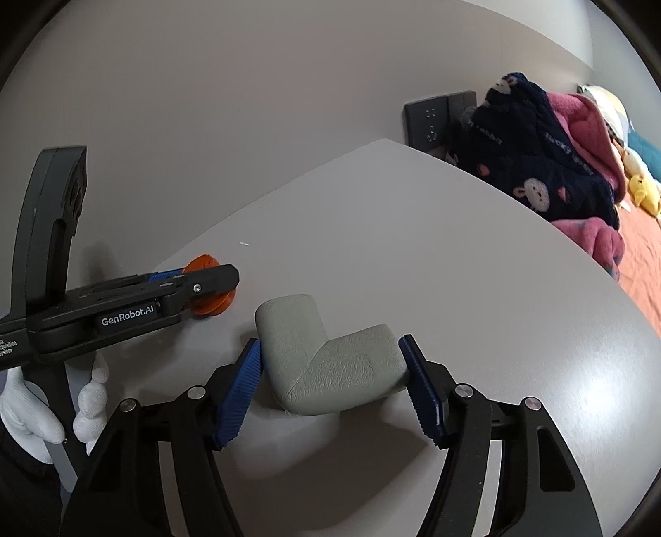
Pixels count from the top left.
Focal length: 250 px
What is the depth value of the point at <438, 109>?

I'd say 11.5 in.

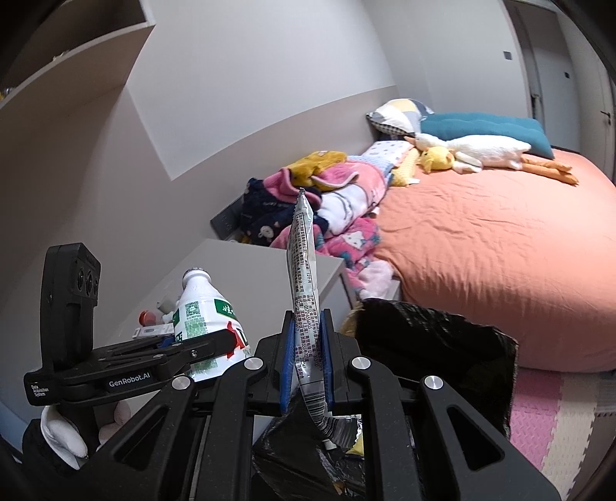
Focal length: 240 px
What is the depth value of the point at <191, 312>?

I'd say 6.9 in.

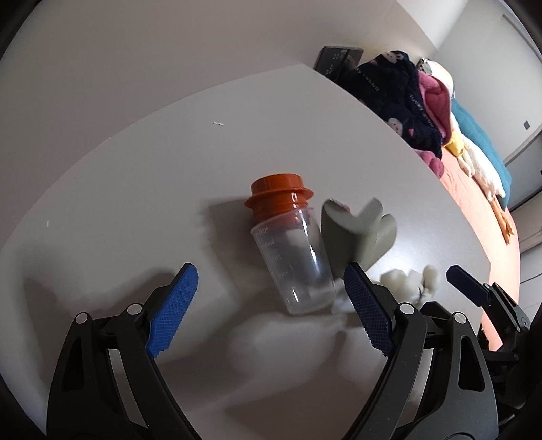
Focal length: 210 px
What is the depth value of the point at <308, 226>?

I'd say 4.5 in.

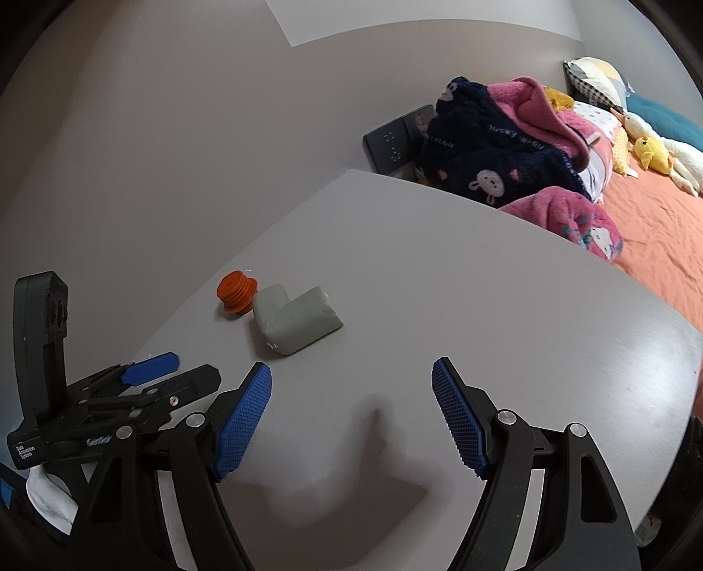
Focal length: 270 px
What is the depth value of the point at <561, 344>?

I'd say 5.2 in.

